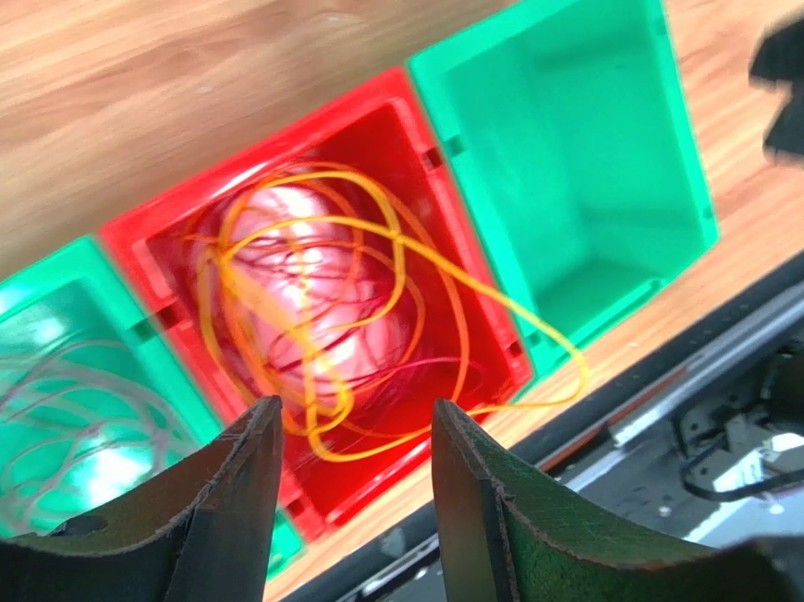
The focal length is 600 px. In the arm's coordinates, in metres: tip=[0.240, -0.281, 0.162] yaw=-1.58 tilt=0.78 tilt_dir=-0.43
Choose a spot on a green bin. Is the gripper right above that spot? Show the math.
Green bin: at (550, 90)
Where the gripper would land: (240, 324)
Error right in the image ≈ 0.166 m
Error up in the image ≈ 0.120 m
Image right, in the arm's axes = (cos(yaw), sin(yaw)) = (cos(-1.58), sin(-1.58)) = (-0.009, -1.000)
Image up, in the arm's axes = (-sin(yaw), cos(yaw)) = (1.000, -0.009)
Move = error right × image right + error up × image up = 0.166 × (-0.009, -1.000) + 0.120 × (1.000, -0.009) = (0.119, -0.167) m
New position = tip + move = (0.240, -0.281) + (0.119, -0.167) = (0.359, -0.448) m
Distance to move = √(0.119² + (-0.167)²) = 0.205 m
Lined up (within 0.02 m)? 0.205 ≥ 0.02, so no
